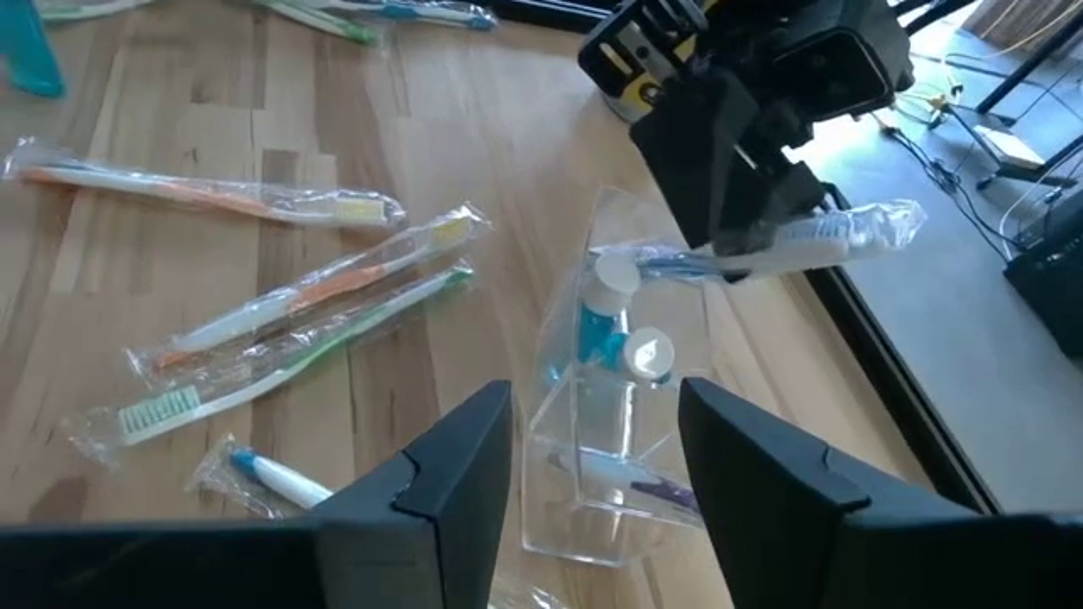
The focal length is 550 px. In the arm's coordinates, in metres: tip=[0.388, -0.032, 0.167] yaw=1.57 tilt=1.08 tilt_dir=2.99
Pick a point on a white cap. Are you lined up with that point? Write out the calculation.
White cap: at (611, 286)
Going straight down, the gripper lands at: (467, 593)
Error right in the picture ~ 0.034 m
Error up in the picture ~ 0.095 m
Picture right, in the arm's axes = (cos(yaw), sin(yaw)) = (cos(1.57), sin(1.57)) = (0.001, 1.000)
Picture up, in the arm's axes = (-sin(yaw), cos(yaw)) = (-1.000, 0.001)
Move = error right * picture right + error up * picture up = 0.034 * (0.001, 1.000) + 0.095 * (-1.000, 0.001) = (-0.095, 0.034) m
Target = tip + move = (0.388, -0.032) + (-0.095, 0.034) = (0.293, 0.002) m
Distance to move = sqrt((-0.095)**2 + 0.034**2) = 0.101 m
Lined up (within 0.02 m)? 0.101 >= 0.02, so no
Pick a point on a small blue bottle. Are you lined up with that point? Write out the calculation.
Small blue bottle: at (24, 43)
Going straight down, the gripper lands at: (467, 593)
Error right in the picture ~ -0.278 m
Error up in the picture ~ 0.245 m
Picture right, in the arm's axes = (cos(yaw), sin(yaw)) = (cos(1.57), sin(1.57)) = (0.001, 1.000)
Picture up, in the arm's axes = (-sin(yaw), cos(yaw)) = (-1.000, 0.001)
Move = error right * picture right + error up * picture up = -0.278 * (0.001, 1.000) + 0.245 * (-1.000, 0.001) = (-0.245, -0.278) m
Target = tip + move = (0.388, -0.032) + (-0.245, -0.278) = (0.143, -0.310) m
Distance to move = sqrt((-0.245)**2 + (-0.278)**2) = 0.371 m
Lined up (within 0.02 m)? 0.371 >= 0.02, so no
